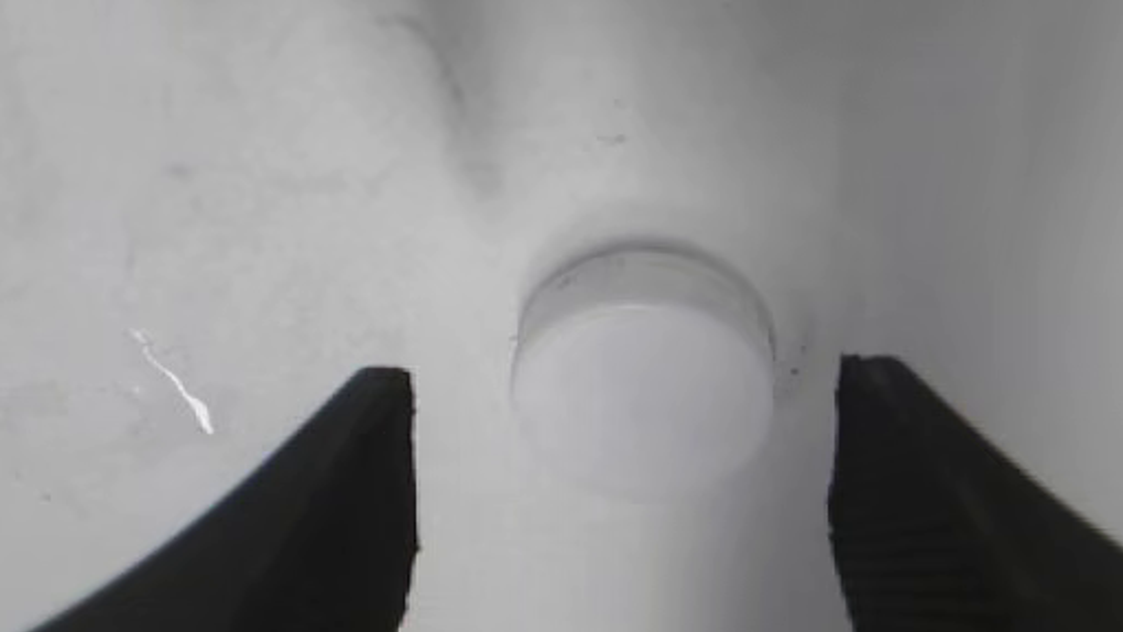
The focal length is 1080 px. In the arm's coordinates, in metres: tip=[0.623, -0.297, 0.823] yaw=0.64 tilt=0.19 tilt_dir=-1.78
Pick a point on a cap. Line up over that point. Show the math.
Cap: pixel (644, 371)
Spot straight below the gripper: (657, 271)
Error right in the picture ≈ -0.001 m
Error up in the picture ≈ -0.014 m
Picture right, in the arm's axes = (cos(yaw), sin(yaw)) = (cos(0.64), sin(0.64)) = (0.802, 0.597)
Picture up, in the arm's axes = (-sin(yaw), cos(yaw)) = (-0.597, 0.802)
Move = error right · picture right + error up · picture up = -0.001 · (0.802, 0.597) + (-0.014) · (-0.597, 0.802) = (0.008, -0.012) m
Target = tip + move = (0.623, -0.297) + (0.008, -0.012) = (0.631, -0.309) m
Distance to move = √(0.008² + (-0.012)²) = 0.014 m
Lined up before the move (within 0.02 m)? 0.014 < 0.02, so yes
